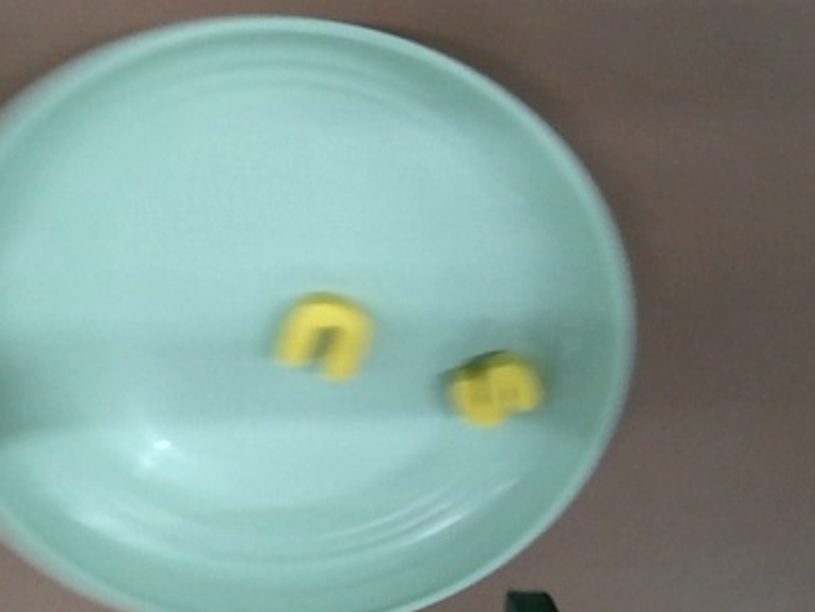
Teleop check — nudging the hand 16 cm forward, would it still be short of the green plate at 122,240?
No
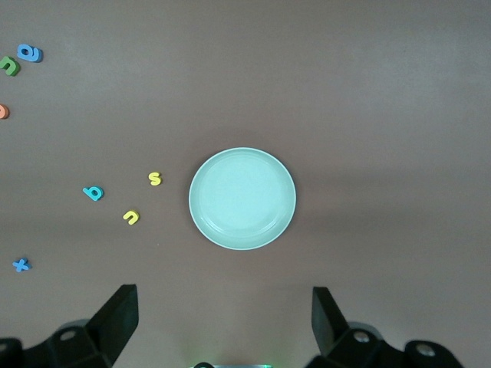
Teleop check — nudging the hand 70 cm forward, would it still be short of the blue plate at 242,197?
No
